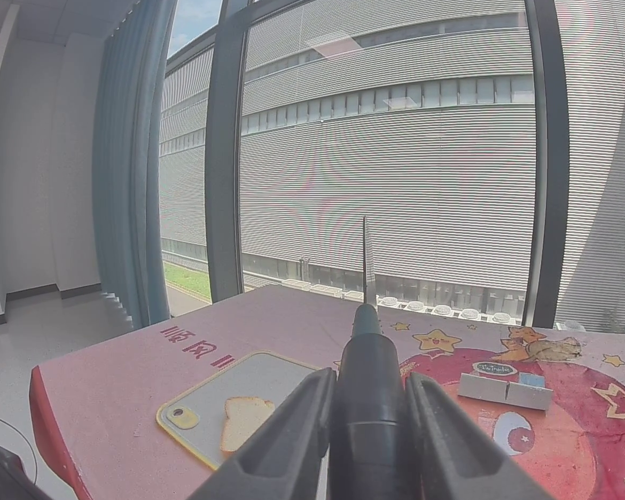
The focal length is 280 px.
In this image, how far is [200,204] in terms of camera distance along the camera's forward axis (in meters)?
1.71

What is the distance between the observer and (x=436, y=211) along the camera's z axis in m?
0.90

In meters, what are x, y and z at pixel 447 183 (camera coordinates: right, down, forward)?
(0.455, -0.226, 0.858)

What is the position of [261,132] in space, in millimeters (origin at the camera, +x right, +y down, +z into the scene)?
(-272, -580, 1349)

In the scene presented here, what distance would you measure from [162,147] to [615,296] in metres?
2.64

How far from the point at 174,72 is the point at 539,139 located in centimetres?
227.9

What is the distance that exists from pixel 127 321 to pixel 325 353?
2.15m

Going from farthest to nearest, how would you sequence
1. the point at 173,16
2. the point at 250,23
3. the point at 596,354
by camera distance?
1. the point at 173,16
2. the point at 250,23
3. the point at 596,354

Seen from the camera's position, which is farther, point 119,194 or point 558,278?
point 119,194

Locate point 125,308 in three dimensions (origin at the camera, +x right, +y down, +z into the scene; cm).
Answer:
(-144.2, 45.1, 199.6)

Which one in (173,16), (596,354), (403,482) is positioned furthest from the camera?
(173,16)

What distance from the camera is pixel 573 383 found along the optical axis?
0.845ft

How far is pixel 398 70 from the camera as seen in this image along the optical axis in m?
0.88

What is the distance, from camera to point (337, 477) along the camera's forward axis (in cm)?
6.2

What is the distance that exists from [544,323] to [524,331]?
12.28 inches

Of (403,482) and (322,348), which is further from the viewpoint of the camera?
(322,348)

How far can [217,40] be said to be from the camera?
1.25 meters

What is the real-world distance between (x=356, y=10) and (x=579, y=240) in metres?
1.22

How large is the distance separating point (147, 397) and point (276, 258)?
1105mm

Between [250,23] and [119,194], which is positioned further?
[119,194]

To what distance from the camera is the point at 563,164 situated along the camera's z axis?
0.51m

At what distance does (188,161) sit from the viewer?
68.42 inches

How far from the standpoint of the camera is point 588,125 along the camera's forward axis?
50.5 centimetres
